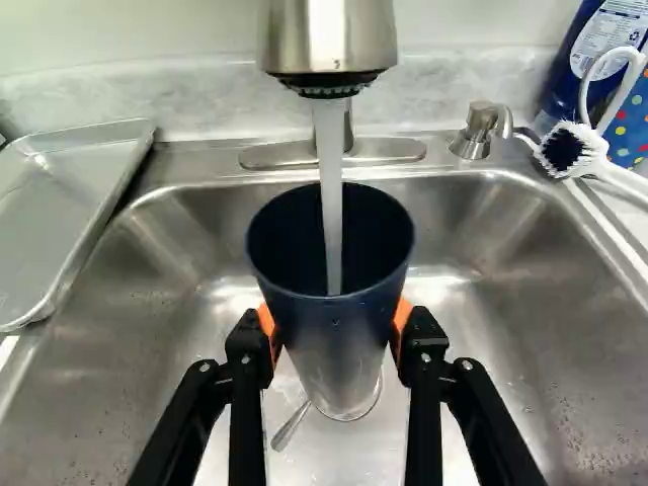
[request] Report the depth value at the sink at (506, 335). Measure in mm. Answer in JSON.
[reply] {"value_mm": 362}
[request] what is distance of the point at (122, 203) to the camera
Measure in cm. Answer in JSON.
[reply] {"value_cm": 28.9}
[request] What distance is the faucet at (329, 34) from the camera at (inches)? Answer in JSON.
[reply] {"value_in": 2.9}
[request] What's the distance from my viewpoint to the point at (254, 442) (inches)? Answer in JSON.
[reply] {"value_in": 3.4}
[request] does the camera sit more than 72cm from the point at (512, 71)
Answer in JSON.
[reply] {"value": false}
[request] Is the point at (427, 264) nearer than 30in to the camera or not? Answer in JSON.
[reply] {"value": true}
